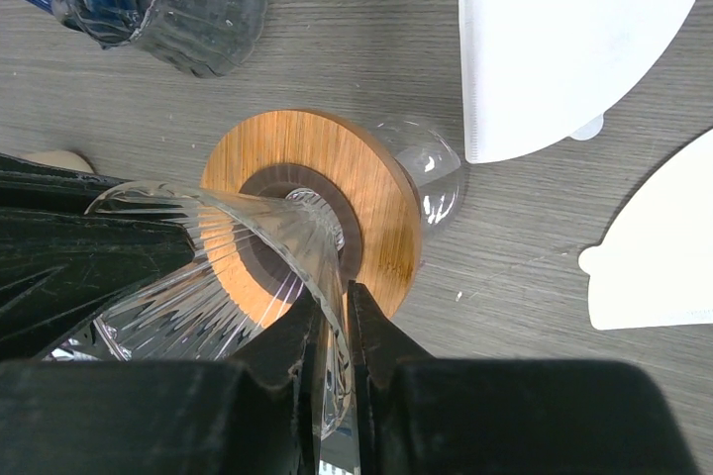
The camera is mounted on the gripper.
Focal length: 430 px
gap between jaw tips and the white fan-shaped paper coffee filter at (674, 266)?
Roughly 8.5in
